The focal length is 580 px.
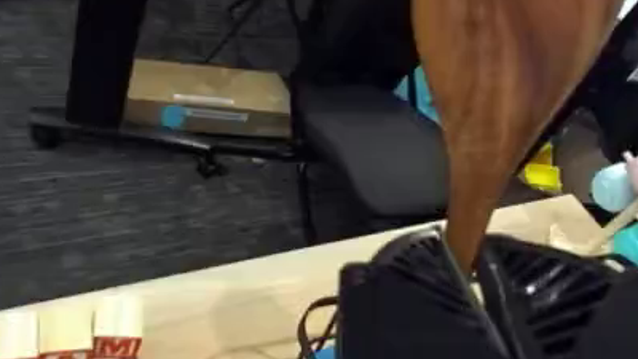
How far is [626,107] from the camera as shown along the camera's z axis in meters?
1.627

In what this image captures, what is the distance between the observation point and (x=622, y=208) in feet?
2.204

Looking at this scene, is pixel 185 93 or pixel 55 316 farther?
pixel 185 93

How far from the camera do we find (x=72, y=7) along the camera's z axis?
7.002 ft

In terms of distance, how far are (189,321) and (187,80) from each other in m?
1.536

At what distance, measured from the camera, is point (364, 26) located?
140.4 cm

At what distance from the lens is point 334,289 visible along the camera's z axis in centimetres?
52.9

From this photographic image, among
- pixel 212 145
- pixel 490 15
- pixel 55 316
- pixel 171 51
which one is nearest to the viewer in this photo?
pixel 490 15

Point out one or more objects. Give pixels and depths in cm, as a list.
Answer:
- spoon (511,47): 17.4 cm

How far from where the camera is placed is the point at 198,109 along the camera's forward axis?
1.836 meters

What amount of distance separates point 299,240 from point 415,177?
491 millimetres

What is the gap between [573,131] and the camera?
6.107 ft

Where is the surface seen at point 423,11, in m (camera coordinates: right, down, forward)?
(0.032, -0.052, 0.181)

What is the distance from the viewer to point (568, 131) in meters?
1.874

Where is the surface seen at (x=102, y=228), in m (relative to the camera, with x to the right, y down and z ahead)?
(-0.563, 0.130, 1.522)

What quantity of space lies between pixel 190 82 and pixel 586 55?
5.922ft

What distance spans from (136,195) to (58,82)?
1.649 ft
